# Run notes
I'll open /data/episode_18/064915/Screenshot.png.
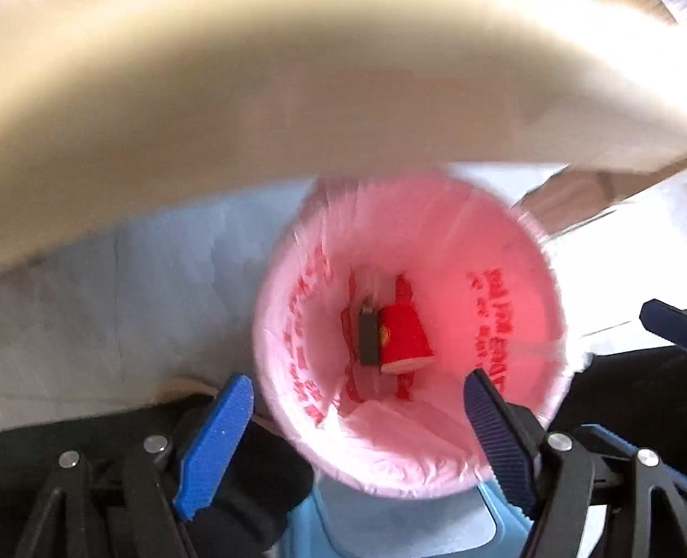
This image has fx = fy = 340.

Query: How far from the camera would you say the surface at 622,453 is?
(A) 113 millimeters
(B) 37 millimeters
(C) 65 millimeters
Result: C
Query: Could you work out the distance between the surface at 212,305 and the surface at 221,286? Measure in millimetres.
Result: 15 millimeters
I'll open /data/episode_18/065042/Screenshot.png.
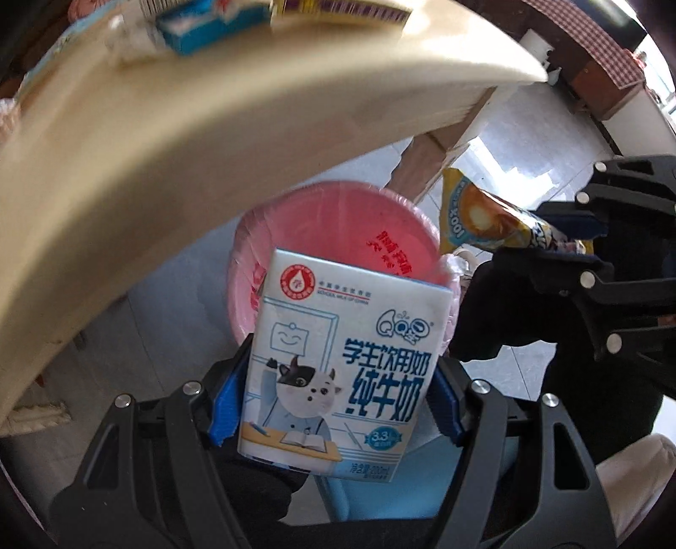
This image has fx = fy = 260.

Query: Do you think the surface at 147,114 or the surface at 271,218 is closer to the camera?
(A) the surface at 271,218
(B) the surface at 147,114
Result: B
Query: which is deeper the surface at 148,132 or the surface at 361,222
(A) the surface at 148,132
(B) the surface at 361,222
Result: B
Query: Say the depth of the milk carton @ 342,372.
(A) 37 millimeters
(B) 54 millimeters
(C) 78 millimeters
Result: C
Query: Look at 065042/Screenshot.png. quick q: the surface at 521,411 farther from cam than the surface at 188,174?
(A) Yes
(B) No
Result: B
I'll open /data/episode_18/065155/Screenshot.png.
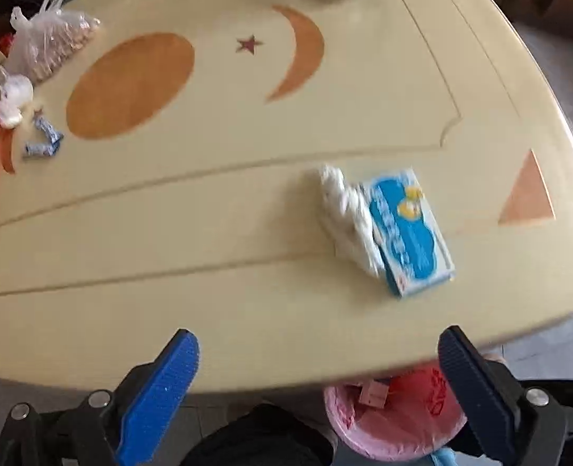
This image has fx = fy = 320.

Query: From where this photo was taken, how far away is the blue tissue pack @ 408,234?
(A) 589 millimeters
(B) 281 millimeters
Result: B
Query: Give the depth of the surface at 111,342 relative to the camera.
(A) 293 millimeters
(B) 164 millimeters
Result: A
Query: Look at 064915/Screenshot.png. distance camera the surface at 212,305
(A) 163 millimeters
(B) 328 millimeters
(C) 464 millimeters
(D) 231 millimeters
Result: D
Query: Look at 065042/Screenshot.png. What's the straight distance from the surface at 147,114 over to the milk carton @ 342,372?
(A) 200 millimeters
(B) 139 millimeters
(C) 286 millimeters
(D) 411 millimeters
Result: B
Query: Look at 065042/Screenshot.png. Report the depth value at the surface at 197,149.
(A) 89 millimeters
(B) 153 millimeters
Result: A
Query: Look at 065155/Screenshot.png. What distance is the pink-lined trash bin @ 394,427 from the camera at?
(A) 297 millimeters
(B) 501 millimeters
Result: B
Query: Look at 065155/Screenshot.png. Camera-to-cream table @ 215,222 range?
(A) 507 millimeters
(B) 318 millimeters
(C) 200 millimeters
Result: B
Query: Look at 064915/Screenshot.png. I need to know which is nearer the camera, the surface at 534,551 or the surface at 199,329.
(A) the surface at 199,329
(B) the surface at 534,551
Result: B
